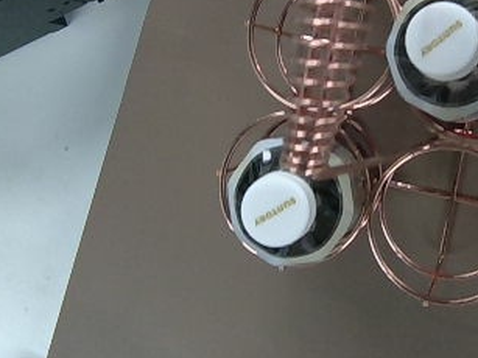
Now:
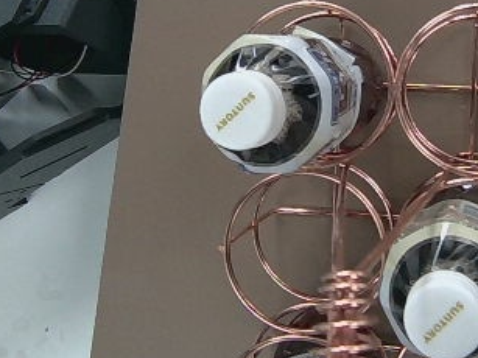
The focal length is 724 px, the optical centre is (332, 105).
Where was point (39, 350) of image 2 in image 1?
[56, 165]
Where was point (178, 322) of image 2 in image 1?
[192, 131]
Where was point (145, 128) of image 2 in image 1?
out of view
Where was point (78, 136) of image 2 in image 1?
out of view
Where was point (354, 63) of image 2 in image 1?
out of view
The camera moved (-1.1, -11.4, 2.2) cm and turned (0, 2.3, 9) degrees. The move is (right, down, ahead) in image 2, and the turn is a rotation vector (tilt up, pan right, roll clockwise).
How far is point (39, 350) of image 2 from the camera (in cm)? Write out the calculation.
Match in image 1: (56, 165)
Lens distortion: small
Corrected for the turn = (56, 165) rotated by (0, -2.3, -9) degrees = (35, 211)
Parallax in y = 211 − 350 = -139 px
Pixels from centre = 211 − 105 = 106 px
Depth = (focal length × move down − pixels from centre × move ahead) ÷ parallax = (724 × (-11.4) − 106 × 2.2) ÷ (-139) = (-8253.6 − 233.2) ÷ (-139) = -8486.8 ÷ (-139) = 61.1 cm
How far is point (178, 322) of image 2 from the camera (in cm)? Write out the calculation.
Match in image 1: (192, 131)
Lens distortion: small
Corrected for the turn = (192, 131) rotated by (0, -2.3, -9) degrees = (168, 155)
Parallax in y = 155 − 322 = -167 px
Pixels from centre = 155 − 105 = 50 px
Depth = (focal length × move down − pixels from centre × move ahead) ÷ parallax = (724 × (-11.4) − 50 × 2.2) ÷ (-167) = (-8253.6 − 110) ÷ (-167) = -8363.6 ÷ (-167) = 50.1 cm
